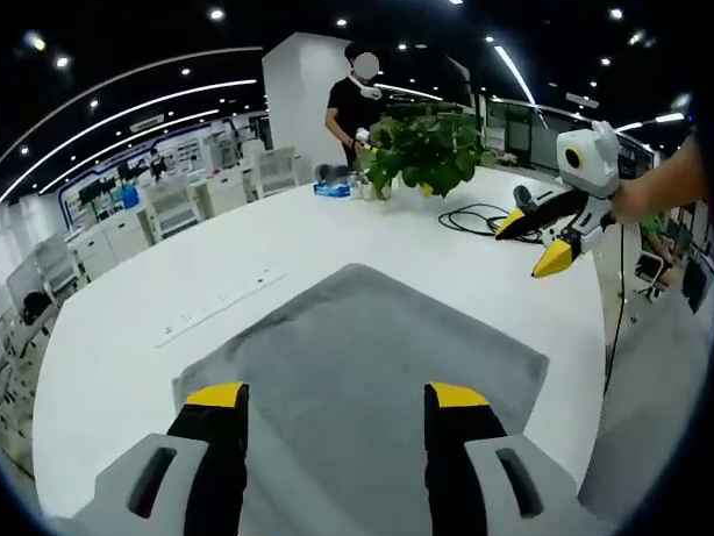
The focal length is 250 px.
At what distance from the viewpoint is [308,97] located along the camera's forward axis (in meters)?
2.534

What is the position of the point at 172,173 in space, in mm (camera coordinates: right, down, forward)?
(-2227, -1178, 2230)

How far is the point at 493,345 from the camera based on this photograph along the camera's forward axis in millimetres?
279

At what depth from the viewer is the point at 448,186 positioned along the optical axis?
608 mm

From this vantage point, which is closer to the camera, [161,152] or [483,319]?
[483,319]

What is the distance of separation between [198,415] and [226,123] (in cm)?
661.6

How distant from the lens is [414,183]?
24.54 inches

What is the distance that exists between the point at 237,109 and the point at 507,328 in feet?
22.082

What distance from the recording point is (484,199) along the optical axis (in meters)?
0.819

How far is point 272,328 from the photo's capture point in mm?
335

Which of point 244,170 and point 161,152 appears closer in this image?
point 244,170

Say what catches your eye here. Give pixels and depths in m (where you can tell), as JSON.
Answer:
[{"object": "white table", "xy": [134, 329]}, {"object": "grey towel", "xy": [366, 376], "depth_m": 0.262}]

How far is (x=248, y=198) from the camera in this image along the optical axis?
8.384 feet

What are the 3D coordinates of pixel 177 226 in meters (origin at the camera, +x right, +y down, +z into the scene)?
(-1.763, -0.431, 1.943)

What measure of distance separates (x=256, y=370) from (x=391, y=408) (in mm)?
169

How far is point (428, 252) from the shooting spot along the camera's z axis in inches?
19.48

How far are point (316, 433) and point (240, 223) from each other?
2.331 ft

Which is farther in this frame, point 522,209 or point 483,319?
point 483,319
